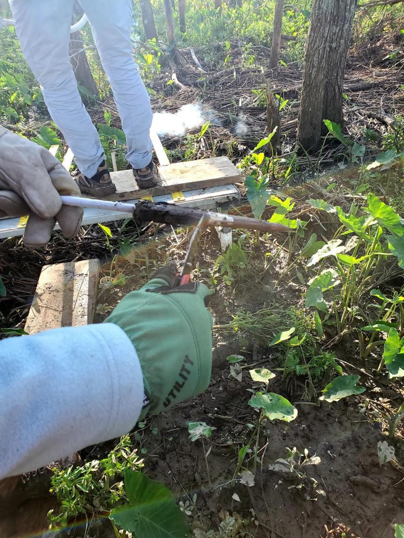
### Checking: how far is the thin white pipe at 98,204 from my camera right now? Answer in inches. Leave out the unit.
33.6

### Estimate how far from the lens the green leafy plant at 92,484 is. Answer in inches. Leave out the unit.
33.9

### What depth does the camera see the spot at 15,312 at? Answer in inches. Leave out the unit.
53.2

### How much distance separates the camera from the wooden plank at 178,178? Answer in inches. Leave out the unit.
64.7

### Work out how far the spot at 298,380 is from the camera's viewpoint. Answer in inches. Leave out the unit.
41.4

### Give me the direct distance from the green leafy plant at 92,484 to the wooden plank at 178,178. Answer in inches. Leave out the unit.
44.0

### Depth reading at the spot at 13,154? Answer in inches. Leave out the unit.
35.0

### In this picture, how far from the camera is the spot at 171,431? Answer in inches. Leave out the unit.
38.8

